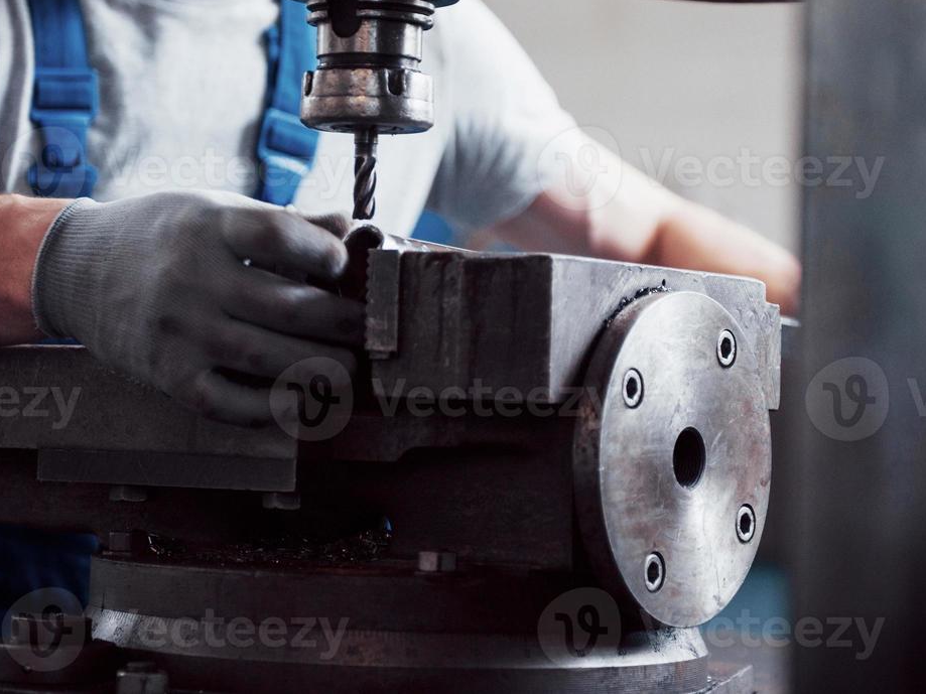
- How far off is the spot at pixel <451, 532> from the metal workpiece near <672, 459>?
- about 0.111 m
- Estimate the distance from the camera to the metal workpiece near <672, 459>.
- about 1.041 m
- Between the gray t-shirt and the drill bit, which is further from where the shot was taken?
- the gray t-shirt
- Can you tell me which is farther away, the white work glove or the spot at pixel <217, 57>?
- the spot at pixel <217, 57>
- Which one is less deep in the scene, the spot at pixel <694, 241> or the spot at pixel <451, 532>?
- the spot at pixel <451, 532>
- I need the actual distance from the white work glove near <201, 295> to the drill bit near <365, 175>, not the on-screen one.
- about 0.179 m
